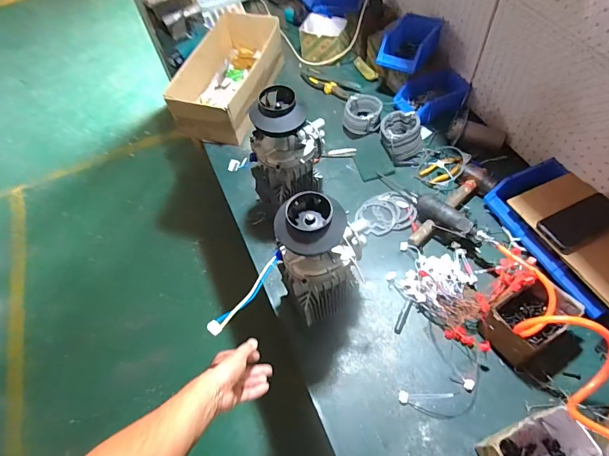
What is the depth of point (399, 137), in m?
0.970
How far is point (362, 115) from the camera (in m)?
1.028
